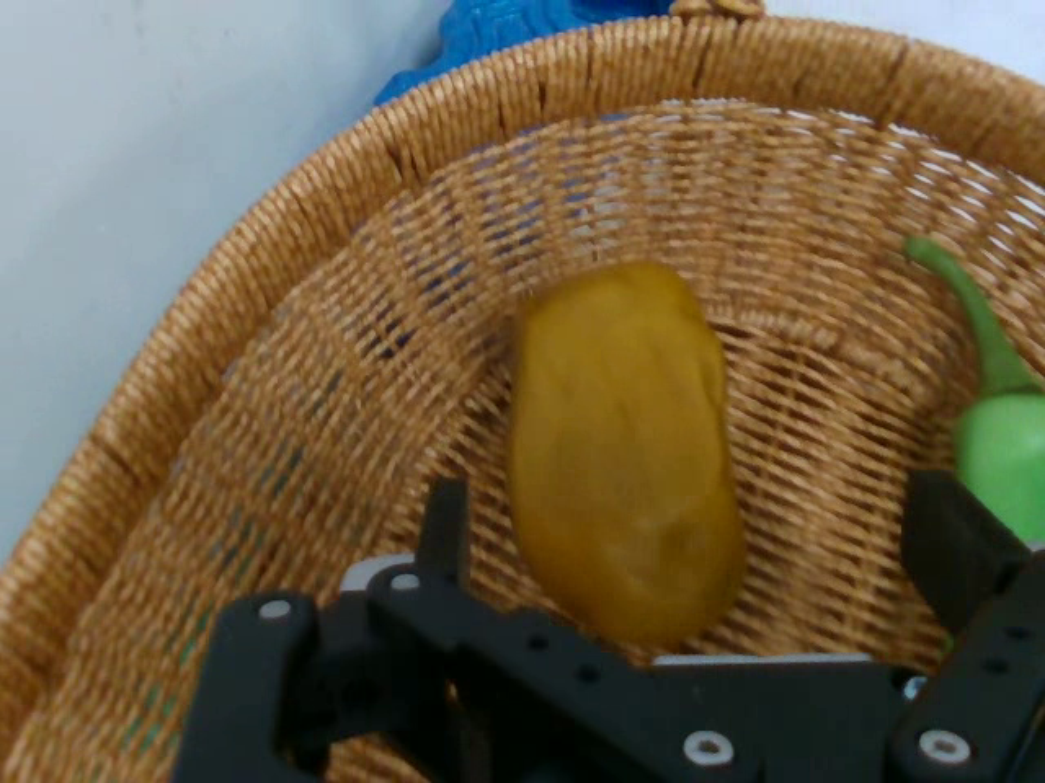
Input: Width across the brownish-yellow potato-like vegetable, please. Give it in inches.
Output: 1.9
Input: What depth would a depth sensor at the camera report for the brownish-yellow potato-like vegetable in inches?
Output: 8.5
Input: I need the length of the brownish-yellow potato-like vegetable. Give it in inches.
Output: 3.5
